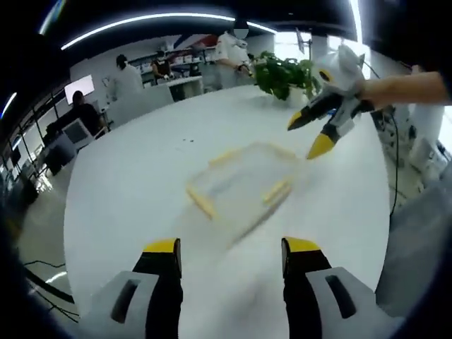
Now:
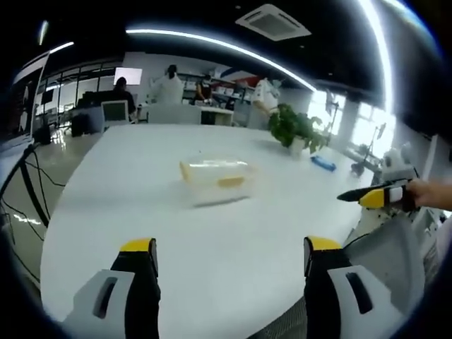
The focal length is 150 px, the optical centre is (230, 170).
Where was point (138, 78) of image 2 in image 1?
[90, 85]
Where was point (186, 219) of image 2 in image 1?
[237, 270]
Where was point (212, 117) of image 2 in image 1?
[180, 89]
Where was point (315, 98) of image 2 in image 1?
[279, 40]
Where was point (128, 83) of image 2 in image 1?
[84, 94]
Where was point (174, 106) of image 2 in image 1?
[137, 94]
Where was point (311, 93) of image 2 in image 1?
[272, 36]
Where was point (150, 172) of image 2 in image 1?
[144, 208]
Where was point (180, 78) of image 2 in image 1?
[133, 64]
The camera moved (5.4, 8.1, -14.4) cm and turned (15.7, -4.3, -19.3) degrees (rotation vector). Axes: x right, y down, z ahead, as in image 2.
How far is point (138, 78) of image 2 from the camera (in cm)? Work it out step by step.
Match in image 1: (90, 85)
Lens distortion: too large to triangulate
Estimated depth ≈ 208.2 cm
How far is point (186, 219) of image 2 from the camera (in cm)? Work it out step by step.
Match in image 1: (237, 270)
Lens distortion: too large to triangulate
Estimated depth ≈ 27.8 cm
